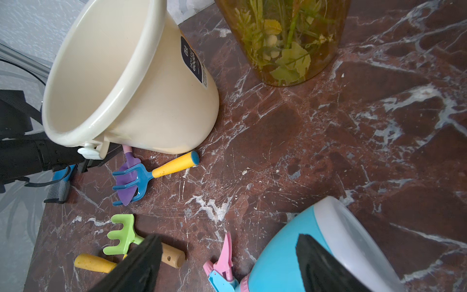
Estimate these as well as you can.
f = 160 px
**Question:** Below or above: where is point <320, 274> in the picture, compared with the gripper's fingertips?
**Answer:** below

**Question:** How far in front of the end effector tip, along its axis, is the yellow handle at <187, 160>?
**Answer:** roughly 0.192 metres

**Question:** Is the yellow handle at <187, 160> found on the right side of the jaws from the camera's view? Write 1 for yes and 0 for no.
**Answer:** 0

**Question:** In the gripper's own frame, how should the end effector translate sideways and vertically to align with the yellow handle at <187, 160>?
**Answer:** 0.076 metres to the left / 0.065 metres down

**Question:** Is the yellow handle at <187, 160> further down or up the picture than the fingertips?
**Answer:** up

